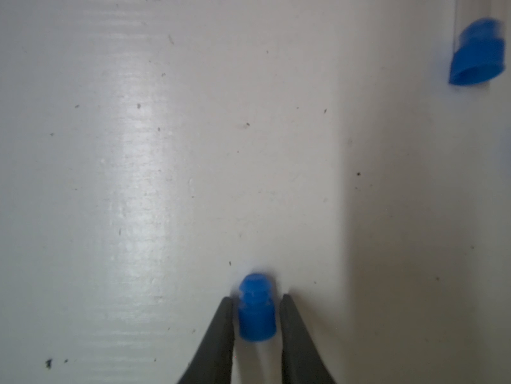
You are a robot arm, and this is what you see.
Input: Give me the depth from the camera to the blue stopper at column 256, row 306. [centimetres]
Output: It's 8.7 centimetres away.
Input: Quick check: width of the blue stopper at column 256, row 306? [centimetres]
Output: Roughly 1.5 centimetres.
